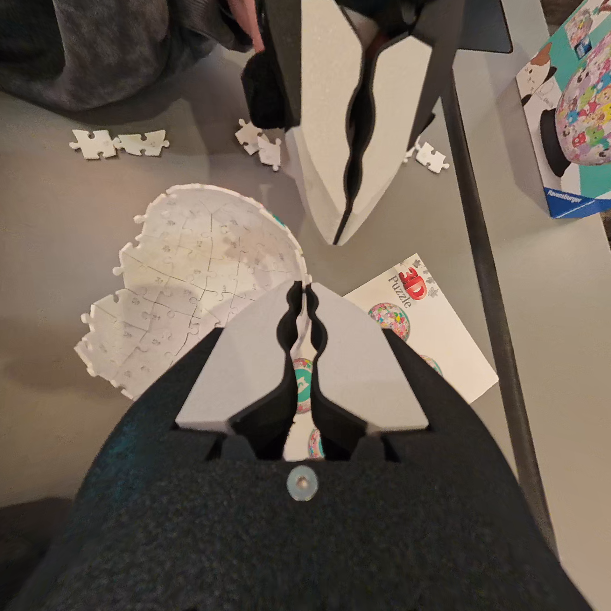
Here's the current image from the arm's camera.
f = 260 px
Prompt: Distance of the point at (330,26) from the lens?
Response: 9.7 centimeters

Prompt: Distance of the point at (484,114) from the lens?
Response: 30.5 centimeters

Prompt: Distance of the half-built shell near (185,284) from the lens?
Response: 20.5 centimeters

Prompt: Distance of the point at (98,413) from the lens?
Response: 20.0 centimeters

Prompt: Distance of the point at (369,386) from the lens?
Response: 7.3 centimeters

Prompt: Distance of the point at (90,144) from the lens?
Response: 23.0 centimeters

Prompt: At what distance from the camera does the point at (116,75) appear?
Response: 20.0 centimeters

